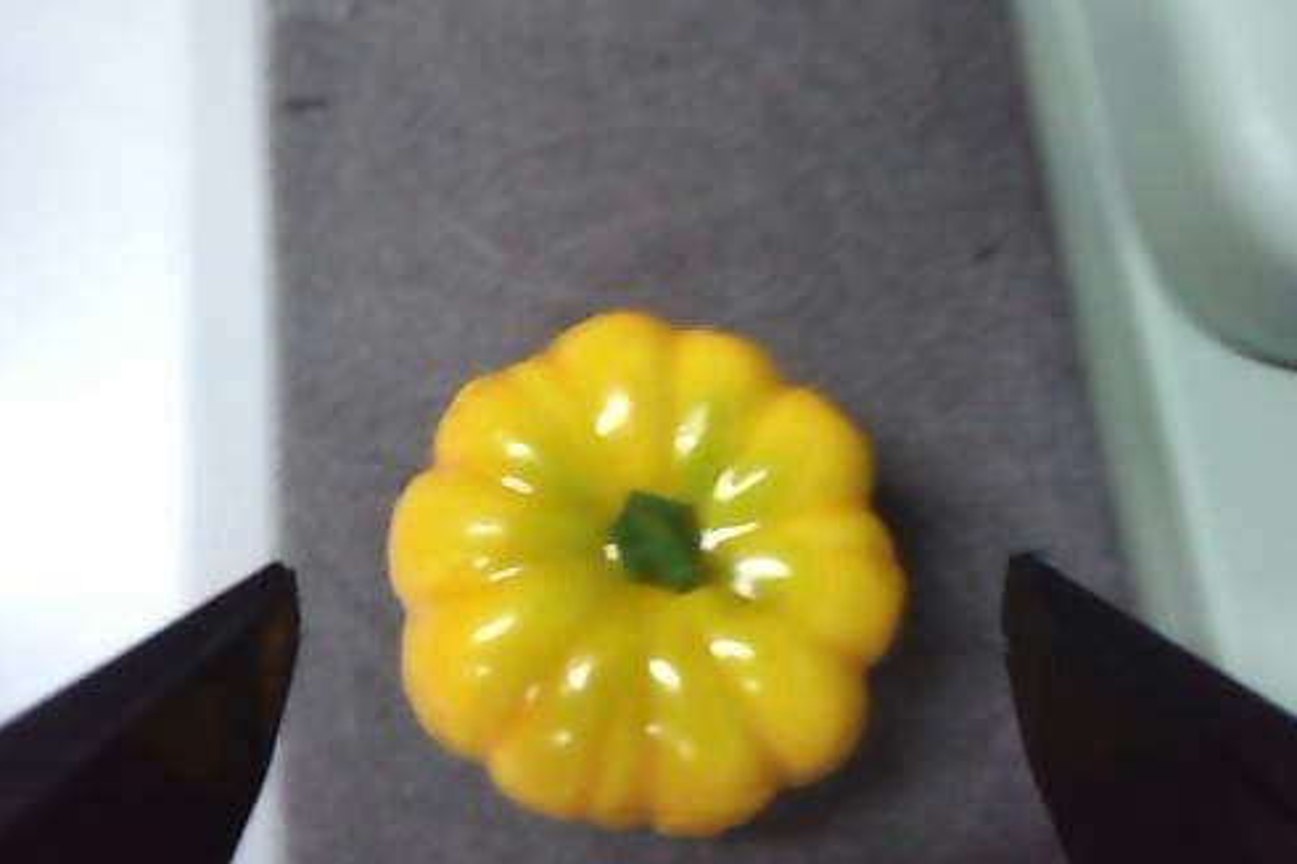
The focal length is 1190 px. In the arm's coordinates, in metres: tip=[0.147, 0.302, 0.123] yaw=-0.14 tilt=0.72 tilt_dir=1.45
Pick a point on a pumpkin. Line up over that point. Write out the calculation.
Pumpkin: pixel (648, 569)
Where the gripper would land: (660, 627)
Gap right in the image ≈ -0.001 m
Gap up in the image ≈ 0.007 m
Image right, in the arm's axes = (cos(yaw), sin(yaw)) = (cos(-0.14), sin(-0.14)) = (0.990, -0.140)
Image up, in the arm's axes = (-sin(yaw), cos(yaw)) = (0.140, 0.990)
Move = gap right × image right + gap up × image up = -0.001 × (0.990, -0.140) + 0.007 × (0.140, 0.990) = (0.000, 0.007) m
New position = tip + move = (0.147, 0.302) + (0.000, 0.007) = (0.147, 0.309) m
Length of the move = √(0.000² + 0.007²) = 0.007 m
Lined up already (within 0.02 m)? 0.007 < 0.02, so yes
